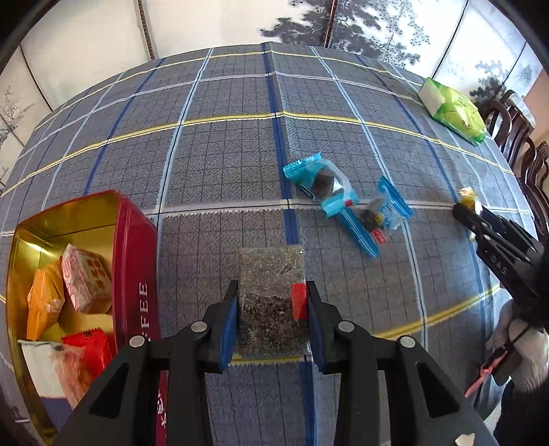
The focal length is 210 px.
Q1. Is it the spot at column 366, row 195 or the spot at column 260, row 325 that's closer to the camera?
A1. the spot at column 260, row 325

Q2. Where along the depth axis is the spot at column 188, row 319, counting from the camera? (in mm)
A2. about 125 mm

Q3. The spot at column 359, row 236 or the spot at column 318, row 94, which one's closer?
A3. the spot at column 359, row 236

Q4. How far is the spot at column 418, row 112 away from the spot at column 188, row 319? (in mm)
A4. about 408 mm

Q5. i need the depth for the spot at column 114, row 247
(in mm)
A5. about 89 mm

Q6. what is distance of the spot at column 418, row 112 to the camera
(in mm)
A6. about 243 mm

